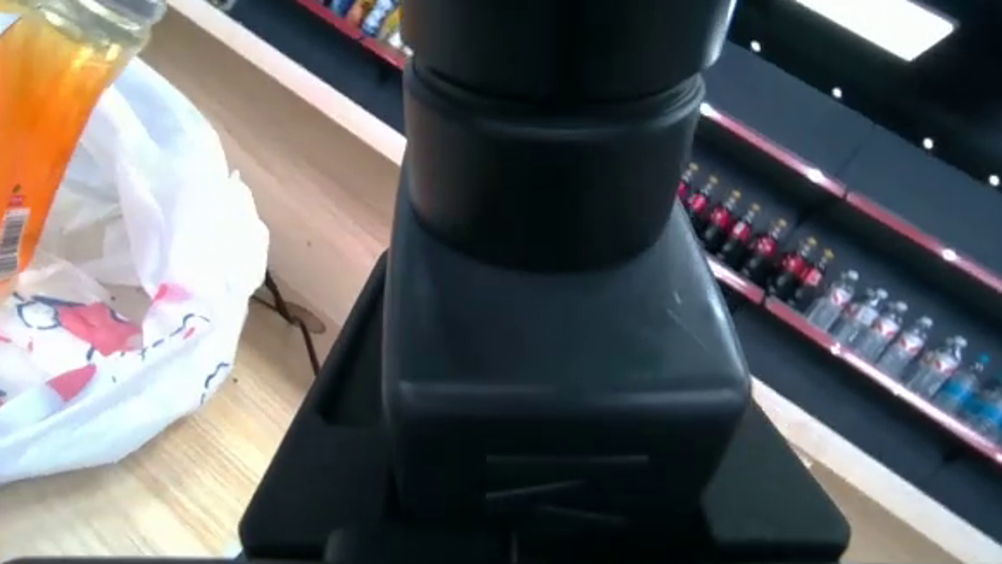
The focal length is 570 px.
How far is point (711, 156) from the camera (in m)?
1.761
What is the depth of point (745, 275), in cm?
169.4
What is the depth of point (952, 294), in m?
1.619
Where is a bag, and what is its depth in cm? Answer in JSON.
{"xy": [76, 330], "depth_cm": 28.0}
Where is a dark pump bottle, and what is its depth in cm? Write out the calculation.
Pixel: (757, 268)
Edge pixels: (752, 280), (777, 219)
Apparent size = sqrt((777 - 752)^2 + (280 - 219)^2) = 66 px
Actual size: about 20.6 cm
Distance = focal length * actual size / apparent size = 570 * 20.6 / 66 = 177.9 cm
